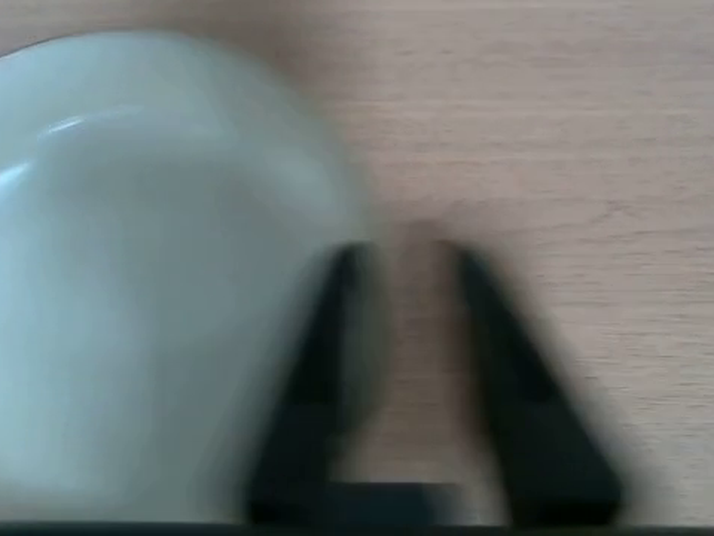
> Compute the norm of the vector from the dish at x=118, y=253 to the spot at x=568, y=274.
Close to 13 cm.
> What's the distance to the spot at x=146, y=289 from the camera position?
14 cm.
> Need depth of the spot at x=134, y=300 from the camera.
About 14 cm.
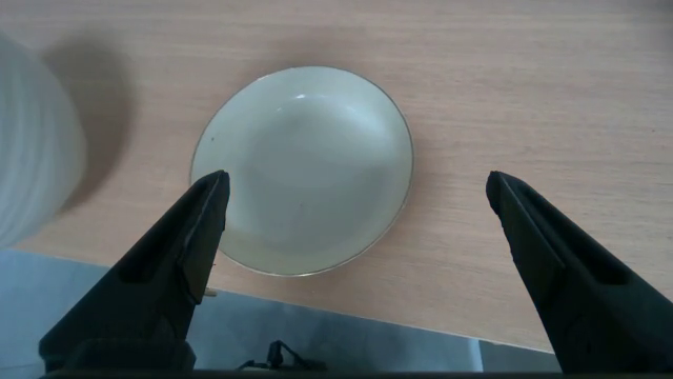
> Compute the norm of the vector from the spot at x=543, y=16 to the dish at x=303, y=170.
Close to 21 cm.
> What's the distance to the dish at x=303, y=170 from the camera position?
24 cm.
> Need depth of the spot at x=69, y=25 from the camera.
About 35 cm.
